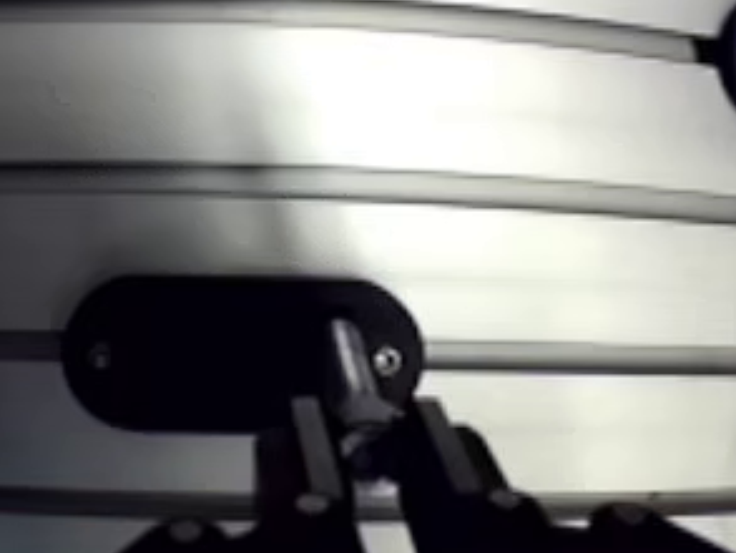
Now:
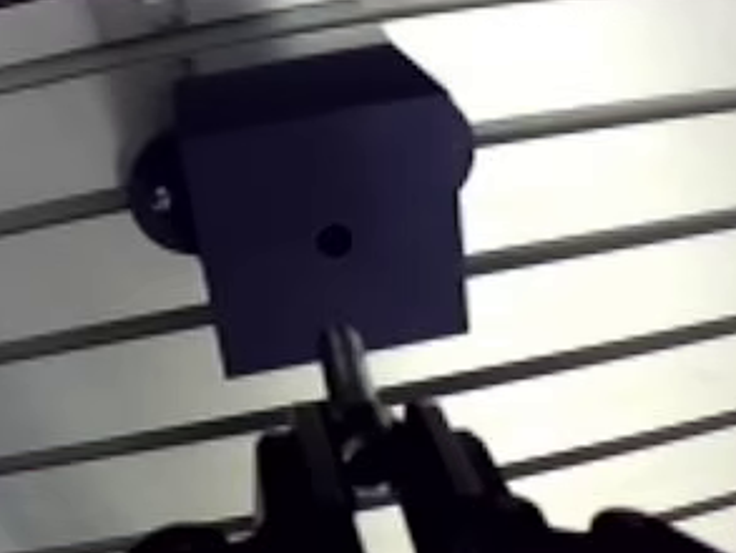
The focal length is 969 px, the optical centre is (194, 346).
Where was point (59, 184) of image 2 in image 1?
[653, 11]
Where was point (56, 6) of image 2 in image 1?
out of view
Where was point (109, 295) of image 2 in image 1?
[670, 156]
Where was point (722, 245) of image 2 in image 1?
out of view
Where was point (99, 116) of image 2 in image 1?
out of view
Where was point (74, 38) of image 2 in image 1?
out of view
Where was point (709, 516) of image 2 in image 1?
out of view
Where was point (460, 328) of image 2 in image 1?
out of view
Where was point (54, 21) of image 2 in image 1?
out of view
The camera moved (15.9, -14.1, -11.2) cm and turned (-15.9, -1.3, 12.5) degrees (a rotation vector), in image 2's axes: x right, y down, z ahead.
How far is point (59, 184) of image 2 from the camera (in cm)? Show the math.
Match in image 1: (653, 11)
Lens distortion: too large to triangulate
Depth by eye ≈ 32.5 cm
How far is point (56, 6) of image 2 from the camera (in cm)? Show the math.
Match in image 1: out of view, so can't triangulate
Depth by eye ≈ 29.5 cm
